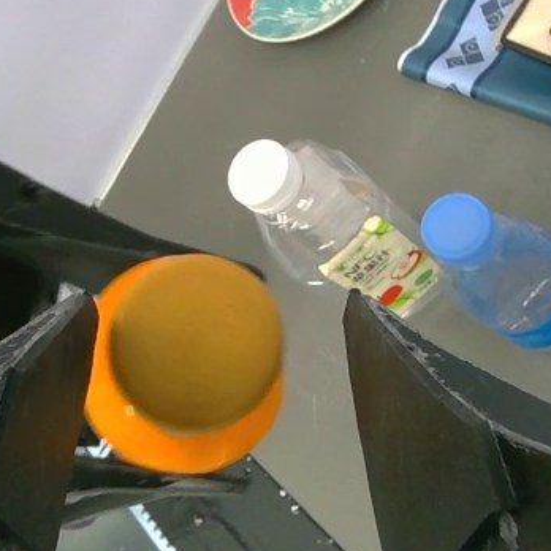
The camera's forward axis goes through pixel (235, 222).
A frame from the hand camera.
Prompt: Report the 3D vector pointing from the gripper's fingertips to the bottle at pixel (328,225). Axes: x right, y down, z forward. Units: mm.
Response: 59, -18, 221

